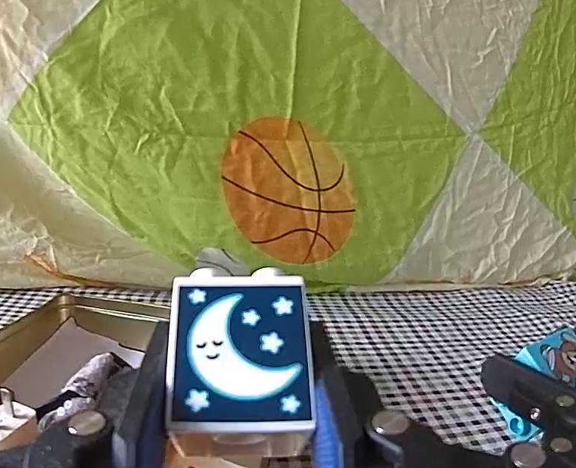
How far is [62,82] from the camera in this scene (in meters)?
0.408

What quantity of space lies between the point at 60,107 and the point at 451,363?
1.511 ft

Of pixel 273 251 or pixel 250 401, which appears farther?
pixel 273 251

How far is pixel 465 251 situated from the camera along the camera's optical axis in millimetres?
582

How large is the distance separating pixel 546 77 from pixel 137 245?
595 mm

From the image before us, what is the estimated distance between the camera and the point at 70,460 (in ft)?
0.207

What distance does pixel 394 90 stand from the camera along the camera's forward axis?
507mm

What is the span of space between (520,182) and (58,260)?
59.8 centimetres

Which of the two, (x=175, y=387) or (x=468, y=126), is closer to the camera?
(x=175, y=387)

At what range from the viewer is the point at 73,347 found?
1.114ft

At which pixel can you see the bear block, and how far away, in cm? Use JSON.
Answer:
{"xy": [560, 360], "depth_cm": 16.3}

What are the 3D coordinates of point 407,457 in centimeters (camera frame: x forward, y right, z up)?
(7.0, 2.1, -3.7)

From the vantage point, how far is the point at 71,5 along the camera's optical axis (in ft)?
1.289

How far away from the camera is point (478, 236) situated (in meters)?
0.580

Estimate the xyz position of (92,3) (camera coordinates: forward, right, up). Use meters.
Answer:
(0.398, -0.194, 0.236)

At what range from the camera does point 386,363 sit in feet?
1.329

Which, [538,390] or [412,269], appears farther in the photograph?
[412,269]

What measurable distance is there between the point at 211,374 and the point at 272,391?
13 millimetres
